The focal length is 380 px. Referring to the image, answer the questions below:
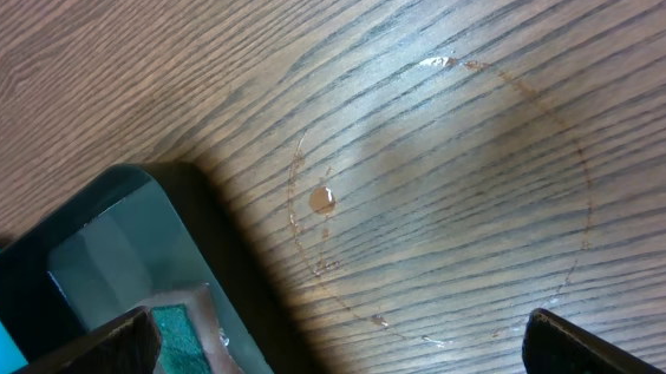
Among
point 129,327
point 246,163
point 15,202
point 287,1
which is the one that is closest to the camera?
point 129,327

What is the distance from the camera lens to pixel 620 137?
16.3 cm

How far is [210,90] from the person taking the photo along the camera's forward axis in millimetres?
219

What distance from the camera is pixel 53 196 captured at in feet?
0.917

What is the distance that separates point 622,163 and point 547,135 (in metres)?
0.034

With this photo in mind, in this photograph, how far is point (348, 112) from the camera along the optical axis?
0.647 ft

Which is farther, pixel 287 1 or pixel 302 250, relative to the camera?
pixel 302 250

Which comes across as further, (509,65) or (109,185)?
(109,185)

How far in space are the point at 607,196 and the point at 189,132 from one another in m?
0.222

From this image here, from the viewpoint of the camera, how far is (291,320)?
24.2cm

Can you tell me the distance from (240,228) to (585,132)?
0.189m

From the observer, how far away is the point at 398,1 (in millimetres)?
177

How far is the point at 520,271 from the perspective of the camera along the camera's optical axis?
19.1 cm

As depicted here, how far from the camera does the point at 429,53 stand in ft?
0.586

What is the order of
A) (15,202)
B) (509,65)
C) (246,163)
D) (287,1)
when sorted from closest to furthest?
(509,65), (287,1), (246,163), (15,202)

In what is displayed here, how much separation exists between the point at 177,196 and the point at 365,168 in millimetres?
105

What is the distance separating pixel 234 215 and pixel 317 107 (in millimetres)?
85

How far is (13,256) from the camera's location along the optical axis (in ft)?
0.873

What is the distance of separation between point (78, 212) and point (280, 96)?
16.1 cm

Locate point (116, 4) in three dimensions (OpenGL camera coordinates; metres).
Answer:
(-0.126, 0.107, -0.223)

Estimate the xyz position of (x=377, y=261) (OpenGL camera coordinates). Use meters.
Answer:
(0.025, -0.042, -0.214)

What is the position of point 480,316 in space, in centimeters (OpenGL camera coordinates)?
(7.9, -7.0, -20.4)

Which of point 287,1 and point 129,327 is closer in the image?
point 129,327
